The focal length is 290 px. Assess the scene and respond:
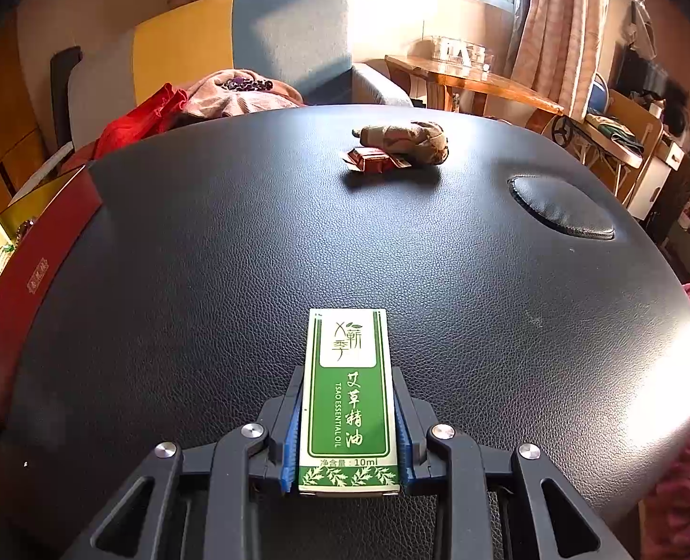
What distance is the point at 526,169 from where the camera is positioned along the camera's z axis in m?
0.302

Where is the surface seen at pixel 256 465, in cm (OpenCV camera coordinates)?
(-2.4, 5.0, 6.4)

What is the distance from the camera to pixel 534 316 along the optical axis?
0.506 ft

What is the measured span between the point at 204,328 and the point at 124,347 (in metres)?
0.058

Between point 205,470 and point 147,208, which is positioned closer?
point 205,470

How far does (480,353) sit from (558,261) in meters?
0.127

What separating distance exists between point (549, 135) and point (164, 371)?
1791 mm

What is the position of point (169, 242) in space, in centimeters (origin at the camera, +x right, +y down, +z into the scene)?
(-13.6, -3.1, 19.6)

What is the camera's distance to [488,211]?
22.7cm

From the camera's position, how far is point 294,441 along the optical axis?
8.0 centimetres

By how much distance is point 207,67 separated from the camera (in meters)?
0.684

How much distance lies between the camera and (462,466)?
0.059 m

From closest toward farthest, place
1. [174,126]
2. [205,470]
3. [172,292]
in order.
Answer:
[205,470] → [172,292] → [174,126]

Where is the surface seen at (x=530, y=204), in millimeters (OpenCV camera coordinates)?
(189, -81, 249)

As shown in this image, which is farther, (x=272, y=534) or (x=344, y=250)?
(x=344, y=250)

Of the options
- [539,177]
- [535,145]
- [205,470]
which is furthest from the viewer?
[535,145]

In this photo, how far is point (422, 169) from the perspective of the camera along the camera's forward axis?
26.8 cm

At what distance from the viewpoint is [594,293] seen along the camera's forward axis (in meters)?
0.170

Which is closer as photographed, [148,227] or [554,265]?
[554,265]

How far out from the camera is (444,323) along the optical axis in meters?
0.152

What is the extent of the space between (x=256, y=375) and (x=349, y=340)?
5.5 cm

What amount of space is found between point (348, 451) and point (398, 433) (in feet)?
0.057

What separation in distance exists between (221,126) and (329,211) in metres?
0.292
